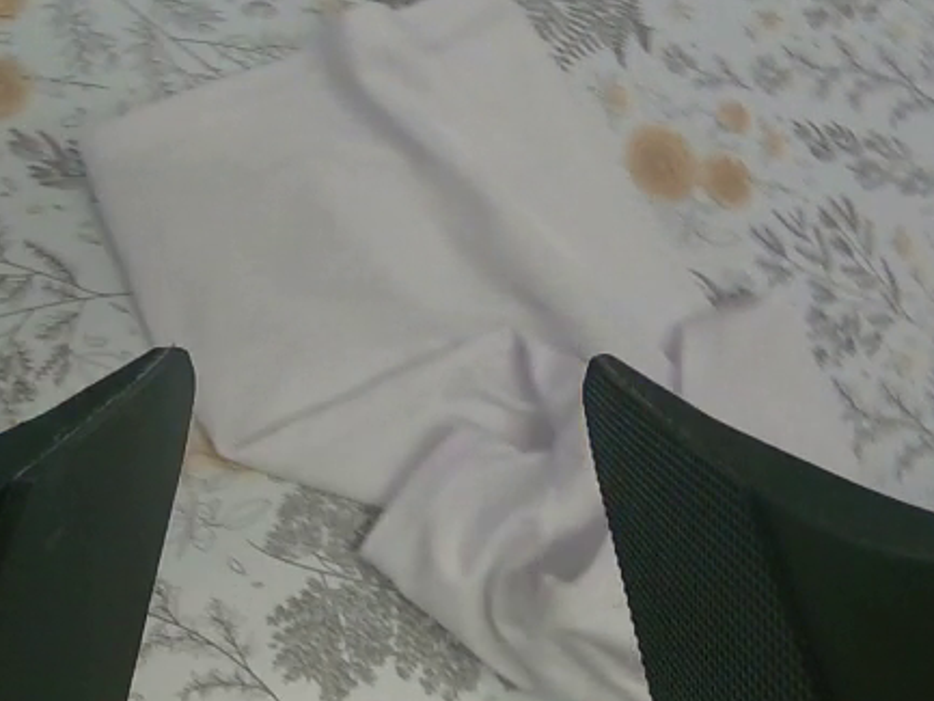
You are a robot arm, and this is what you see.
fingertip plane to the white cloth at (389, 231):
17.7 cm
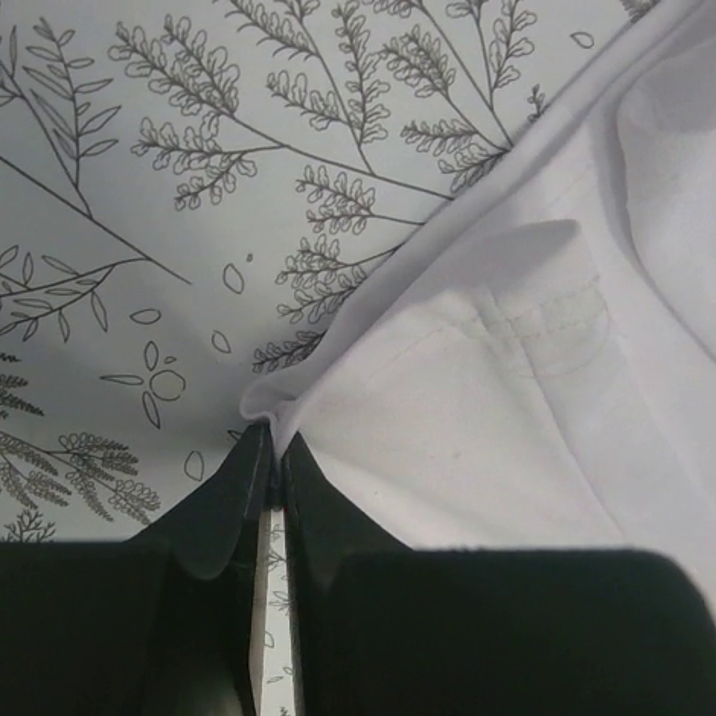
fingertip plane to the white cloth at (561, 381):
2.1 cm
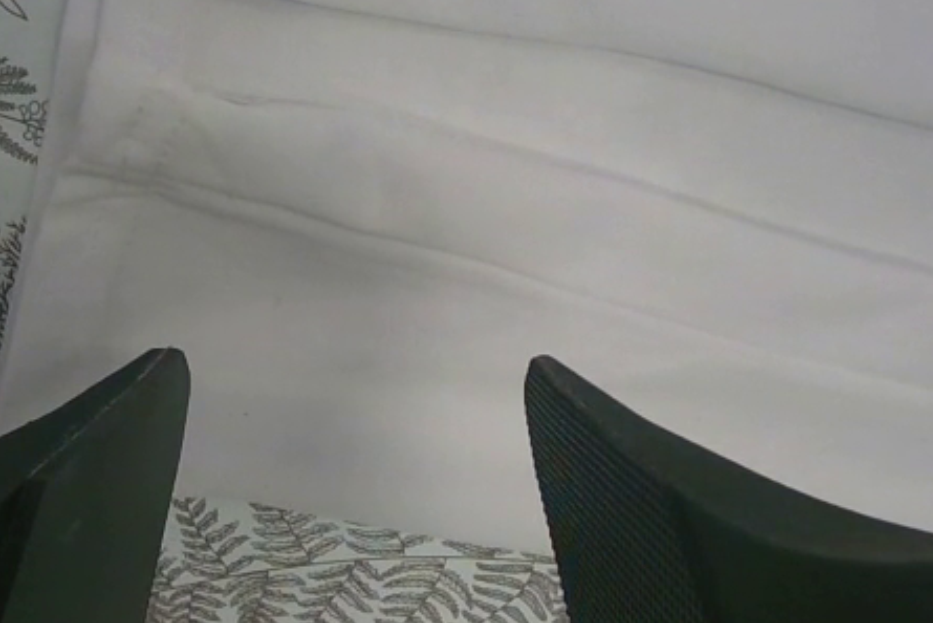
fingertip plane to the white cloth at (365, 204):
4.9 cm
